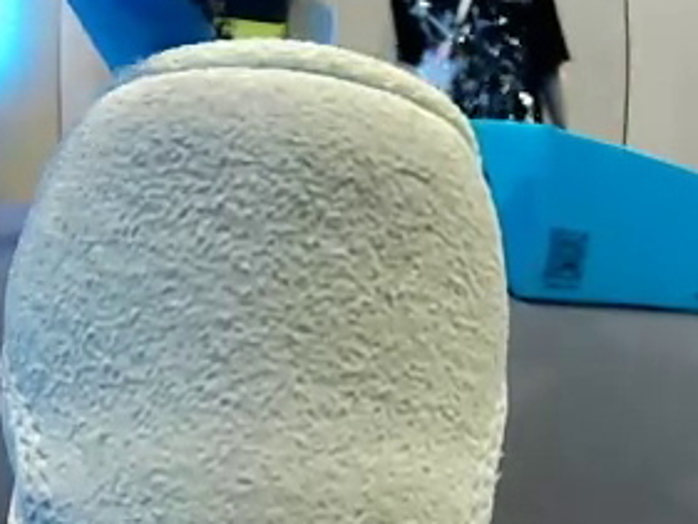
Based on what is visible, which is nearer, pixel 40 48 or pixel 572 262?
pixel 572 262

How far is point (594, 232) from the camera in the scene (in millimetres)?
415

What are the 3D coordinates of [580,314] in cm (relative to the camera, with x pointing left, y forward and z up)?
(-19.3, 40.5, -3.3)

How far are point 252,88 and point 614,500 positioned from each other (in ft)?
0.653

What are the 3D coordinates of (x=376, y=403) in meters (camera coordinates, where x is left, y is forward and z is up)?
(-0.003, 0.055, -0.015)

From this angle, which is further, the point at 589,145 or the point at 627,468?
the point at 589,145

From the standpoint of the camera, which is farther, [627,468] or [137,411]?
[627,468]

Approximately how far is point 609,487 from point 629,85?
82.48 inches

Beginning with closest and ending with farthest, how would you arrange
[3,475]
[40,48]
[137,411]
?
[137,411]
[3,475]
[40,48]

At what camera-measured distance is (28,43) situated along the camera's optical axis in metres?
1.572

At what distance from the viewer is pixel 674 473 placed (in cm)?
19.6

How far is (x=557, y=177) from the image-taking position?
39.3cm

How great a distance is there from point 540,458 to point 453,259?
6.83 inches

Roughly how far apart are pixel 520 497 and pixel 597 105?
2.048 m

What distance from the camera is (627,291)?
17.41 inches

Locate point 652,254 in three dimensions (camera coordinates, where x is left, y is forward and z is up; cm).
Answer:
(-28.9, 43.9, 2.3)

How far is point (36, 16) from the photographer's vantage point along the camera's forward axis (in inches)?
61.32

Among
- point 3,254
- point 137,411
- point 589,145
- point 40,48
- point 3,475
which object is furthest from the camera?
point 40,48

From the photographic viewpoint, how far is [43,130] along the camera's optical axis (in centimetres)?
166.9

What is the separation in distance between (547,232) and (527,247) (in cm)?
2.2

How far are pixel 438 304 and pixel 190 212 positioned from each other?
2.9 centimetres

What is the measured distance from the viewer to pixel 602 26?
5.800ft

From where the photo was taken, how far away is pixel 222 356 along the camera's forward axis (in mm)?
51
